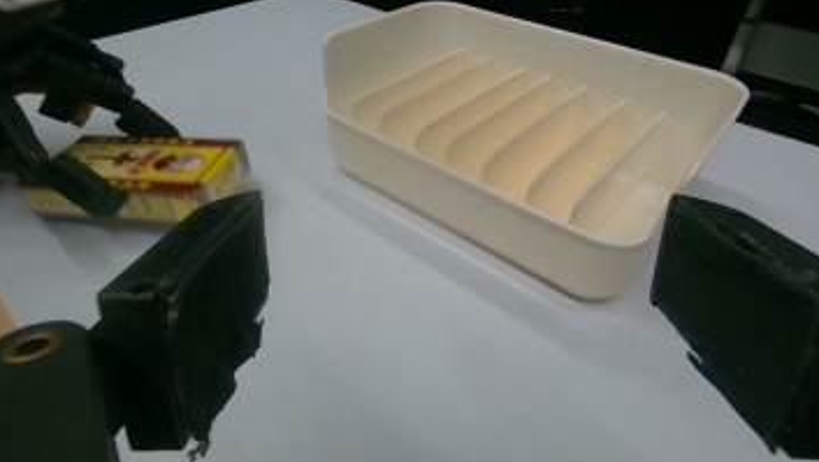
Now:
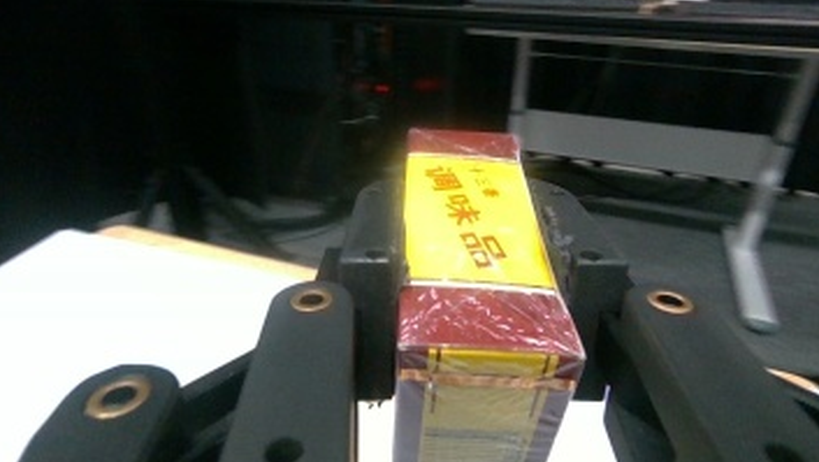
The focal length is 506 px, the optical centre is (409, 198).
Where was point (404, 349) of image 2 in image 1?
moved
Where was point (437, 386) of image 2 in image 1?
moved
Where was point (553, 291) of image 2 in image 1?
moved
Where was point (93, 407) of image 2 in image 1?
on the gripper
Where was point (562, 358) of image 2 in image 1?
moved
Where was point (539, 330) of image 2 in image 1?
moved
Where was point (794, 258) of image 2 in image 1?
out of view
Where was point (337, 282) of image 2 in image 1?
on the gripper
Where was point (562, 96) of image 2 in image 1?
[813, 14]
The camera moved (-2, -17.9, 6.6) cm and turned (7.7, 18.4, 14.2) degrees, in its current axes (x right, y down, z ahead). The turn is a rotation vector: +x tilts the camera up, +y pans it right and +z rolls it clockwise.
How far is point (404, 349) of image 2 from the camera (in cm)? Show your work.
In image 1: it moved, so can't triangulate
Estimated depth ≈ 6.4 cm
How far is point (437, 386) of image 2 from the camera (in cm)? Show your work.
In image 1: it moved, so can't triangulate
Estimated depth ≈ 6.7 cm
